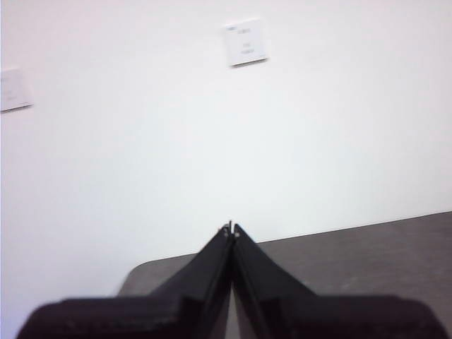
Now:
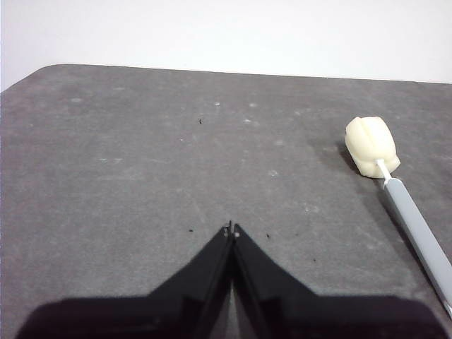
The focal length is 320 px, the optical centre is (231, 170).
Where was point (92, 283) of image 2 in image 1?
out of view
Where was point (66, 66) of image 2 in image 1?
[140, 268]
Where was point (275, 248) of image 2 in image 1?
out of view
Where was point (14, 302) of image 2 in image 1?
out of view
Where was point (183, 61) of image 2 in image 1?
hidden
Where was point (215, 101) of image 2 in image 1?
hidden
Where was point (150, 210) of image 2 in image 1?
out of view
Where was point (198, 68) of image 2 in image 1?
hidden
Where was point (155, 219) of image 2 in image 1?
out of view
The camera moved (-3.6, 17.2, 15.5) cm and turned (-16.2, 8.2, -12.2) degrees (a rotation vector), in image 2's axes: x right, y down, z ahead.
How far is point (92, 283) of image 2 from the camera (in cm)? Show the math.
Match in image 1: out of view, so can't triangulate
Depth ≈ 24.3 cm
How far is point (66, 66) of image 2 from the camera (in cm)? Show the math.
Match in image 1: (140, 268)
Lens distortion: small
Corrected for the turn = (140, 268) rotated by (16.2, -8.2, 12.2) degrees = (83, 151)
Disparity in y = 151 − 66 = 85 px
Pixels from centre = 151 − 170 = -19 px
Depth = (focal length × move down − pixels from centre × move ahead) / disparity = (320 × 17.2 − (-19) × 15.5) / 85 = (5504 − (-294.5)) / 85 = 5798.5 / 85 = 68.2 cm
